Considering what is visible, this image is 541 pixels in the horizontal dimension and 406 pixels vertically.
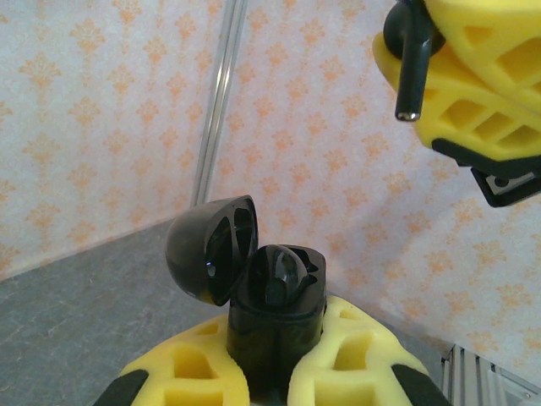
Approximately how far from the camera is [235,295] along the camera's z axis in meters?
0.068

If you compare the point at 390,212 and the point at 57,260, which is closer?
the point at 57,260

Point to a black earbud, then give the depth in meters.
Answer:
(407, 51), 0.077 meters

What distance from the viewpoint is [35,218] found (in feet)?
1.924

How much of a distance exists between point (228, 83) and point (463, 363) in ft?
2.684

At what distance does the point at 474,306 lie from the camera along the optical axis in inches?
26.82

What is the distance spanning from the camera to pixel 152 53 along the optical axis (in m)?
0.659

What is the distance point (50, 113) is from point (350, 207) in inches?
24.17

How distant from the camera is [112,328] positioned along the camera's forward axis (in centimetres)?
53.1

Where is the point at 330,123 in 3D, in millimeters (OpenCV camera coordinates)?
(145, -179, 746)

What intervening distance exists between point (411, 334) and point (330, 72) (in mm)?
619

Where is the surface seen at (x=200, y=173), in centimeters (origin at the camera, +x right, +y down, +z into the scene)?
(-18.3, -8.3, 92.8)

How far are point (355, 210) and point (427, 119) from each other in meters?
0.684

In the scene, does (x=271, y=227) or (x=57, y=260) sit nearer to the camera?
(x=57, y=260)

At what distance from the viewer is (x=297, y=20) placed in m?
0.729

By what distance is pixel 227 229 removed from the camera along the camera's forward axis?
7.9 centimetres

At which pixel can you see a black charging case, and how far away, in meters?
[275, 317], 0.062 meters

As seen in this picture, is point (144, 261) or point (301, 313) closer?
point (301, 313)

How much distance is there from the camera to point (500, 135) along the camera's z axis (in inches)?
3.96
